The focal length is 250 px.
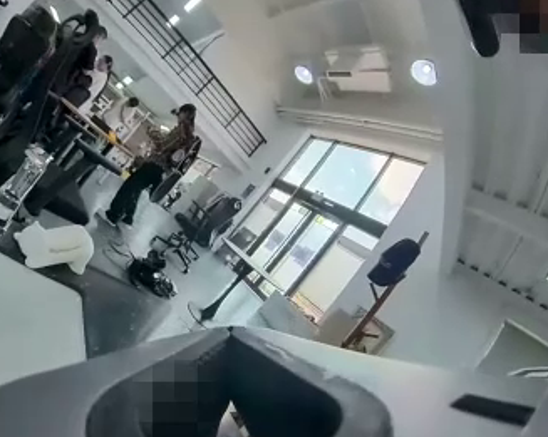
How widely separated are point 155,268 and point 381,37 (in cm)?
532.3

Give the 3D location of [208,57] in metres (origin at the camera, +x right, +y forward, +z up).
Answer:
(-1.348, 4.936, 3.619)

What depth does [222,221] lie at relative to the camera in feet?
10.536

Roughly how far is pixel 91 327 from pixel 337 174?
18.403 ft

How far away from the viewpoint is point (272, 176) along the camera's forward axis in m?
6.110

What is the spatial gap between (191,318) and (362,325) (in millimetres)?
1479

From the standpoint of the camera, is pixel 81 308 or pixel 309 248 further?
pixel 309 248

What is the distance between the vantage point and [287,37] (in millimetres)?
5234

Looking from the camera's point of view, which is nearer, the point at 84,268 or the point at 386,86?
the point at 84,268

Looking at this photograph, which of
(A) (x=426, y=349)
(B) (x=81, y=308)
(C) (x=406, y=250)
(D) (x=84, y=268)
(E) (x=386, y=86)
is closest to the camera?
(B) (x=81, y=308)

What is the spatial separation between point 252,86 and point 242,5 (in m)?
1.918

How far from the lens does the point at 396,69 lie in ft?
14.571

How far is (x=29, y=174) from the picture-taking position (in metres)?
0.326

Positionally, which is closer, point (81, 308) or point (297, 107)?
point (81, 308)

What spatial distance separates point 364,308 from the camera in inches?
151.33

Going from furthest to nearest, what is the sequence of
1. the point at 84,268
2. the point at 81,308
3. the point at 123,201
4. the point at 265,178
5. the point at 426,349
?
1. the point at 265,178
2. the point at 426,349
3. the point at 123,201
4. the point at 84,268
5. the point at 81,308

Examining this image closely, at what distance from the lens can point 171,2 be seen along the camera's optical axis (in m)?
3.985

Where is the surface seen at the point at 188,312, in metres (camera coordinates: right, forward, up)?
(-0.739, 2.112, -0.852)

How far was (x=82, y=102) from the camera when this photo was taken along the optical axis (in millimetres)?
2220

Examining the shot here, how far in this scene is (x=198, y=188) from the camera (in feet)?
18.109

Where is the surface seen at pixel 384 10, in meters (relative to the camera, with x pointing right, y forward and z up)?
(2.090, 3.610, 3.545)

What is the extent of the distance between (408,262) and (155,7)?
20.018ft

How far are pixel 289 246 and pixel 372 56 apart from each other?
4.126m
